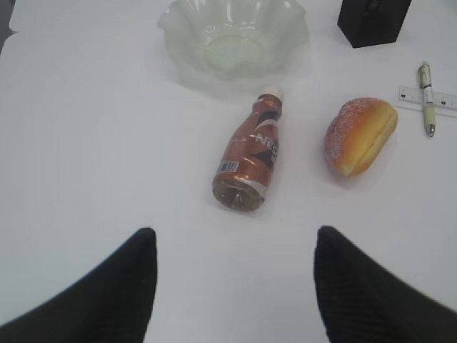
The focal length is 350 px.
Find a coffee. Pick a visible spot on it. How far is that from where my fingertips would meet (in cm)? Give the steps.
Where the fingertips would meet: at (235, 252), depth: about 12.0 cm
Coffee: at (250, 161), depth: about 35.2 cm
Forward = object depth - fingertip depth = 35.2 - 12.0 = 23.2 cm
Right of the fingertips: about 1.9 cm
Down from the fingertips: about -3.1 cm
Straight-line distance = sqrt(forward^2 + right^2 + down^2) = sqrt(23.2^2 + 1.9^2 + (-3.1)^2) = 23.5 cm
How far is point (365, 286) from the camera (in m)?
0.081
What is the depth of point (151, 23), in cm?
60.9
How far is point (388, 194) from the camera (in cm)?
39.1
